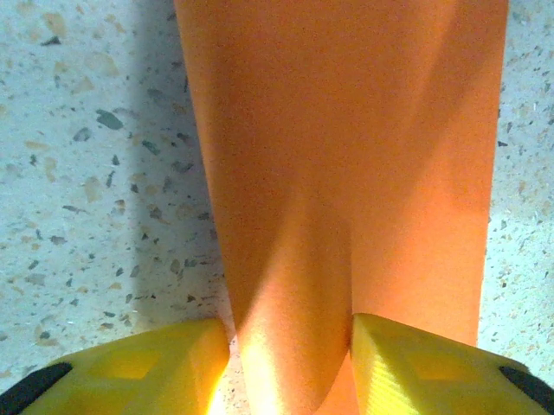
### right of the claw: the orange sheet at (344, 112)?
yes

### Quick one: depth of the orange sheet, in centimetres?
8

